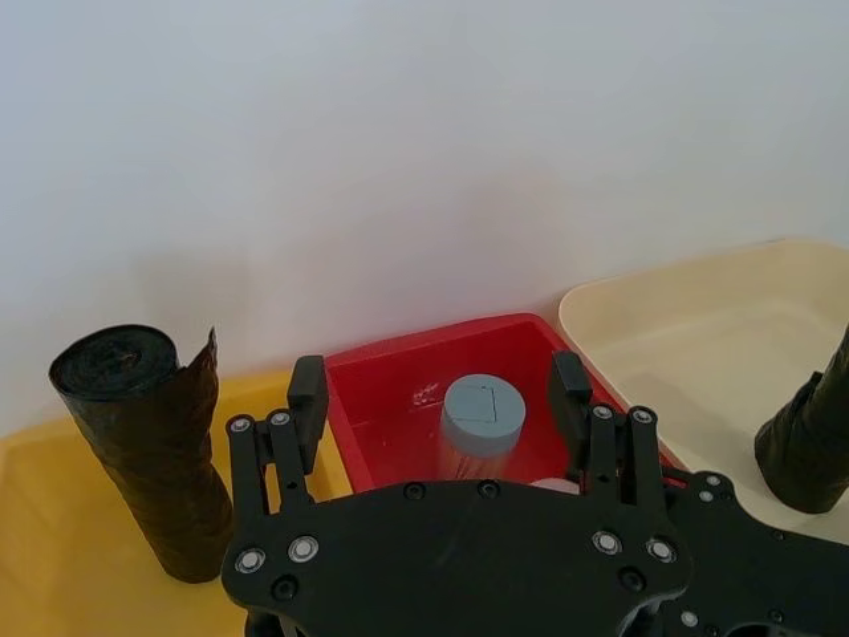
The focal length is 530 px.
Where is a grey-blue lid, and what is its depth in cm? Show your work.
Pixel: (482, 408)
Edges: (475, 455), (491, 375)
Apparent size = √((491 - 475)² + (455 - 375)²) = 82 px
Real size ≈ 5.2 cm
Distance = focal length · real size / apparent size = 530 · 5.2 / 82 = 33.6 cm
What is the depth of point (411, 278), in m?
0.36
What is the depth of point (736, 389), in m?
0.46
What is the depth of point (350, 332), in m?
0.37
